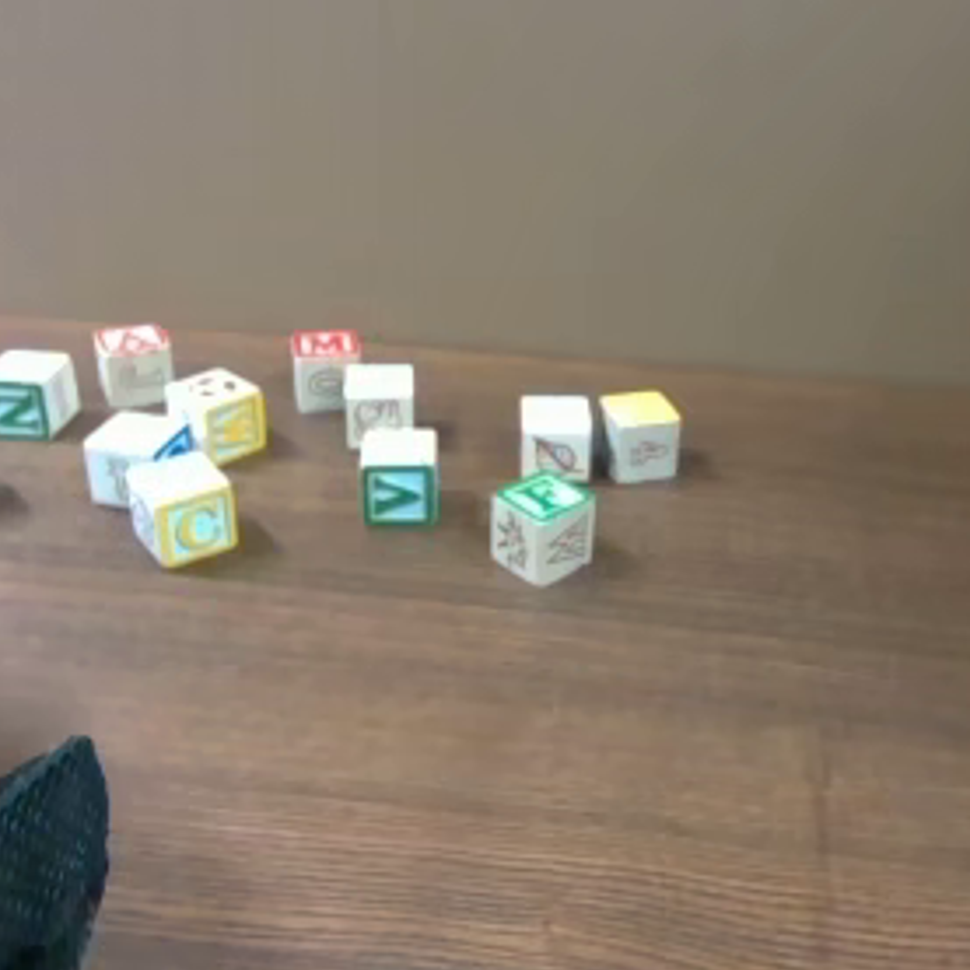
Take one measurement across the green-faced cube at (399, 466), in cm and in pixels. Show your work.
Actual size ≈ 3.7 cm
Edges: (399, 432), (399, 523)
Apparent size = 523 - 432 = 91 px
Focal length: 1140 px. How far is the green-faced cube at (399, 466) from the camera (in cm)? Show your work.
Depth = focal length × actual size / apparent size = 1140 × 3.7 / 91 = 46.4 cm
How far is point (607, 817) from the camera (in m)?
0.337
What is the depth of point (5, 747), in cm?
34.3
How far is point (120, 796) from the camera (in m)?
0.330
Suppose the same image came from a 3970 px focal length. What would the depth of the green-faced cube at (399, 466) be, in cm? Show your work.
Depth = focal length × actual size / apparent size = 3970 × 3.7 / 91 = 161.4 cm
